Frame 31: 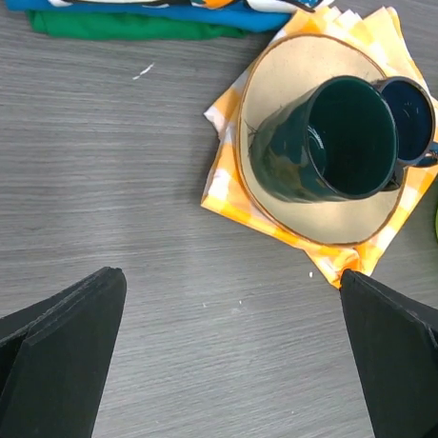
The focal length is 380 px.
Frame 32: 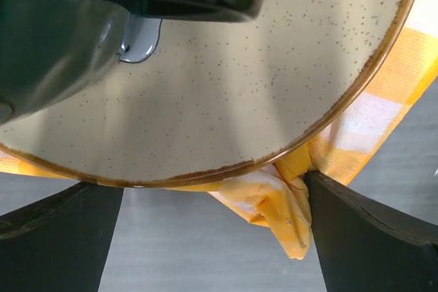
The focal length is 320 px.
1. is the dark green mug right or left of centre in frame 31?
Right.
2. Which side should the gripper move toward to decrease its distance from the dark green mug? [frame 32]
Left.
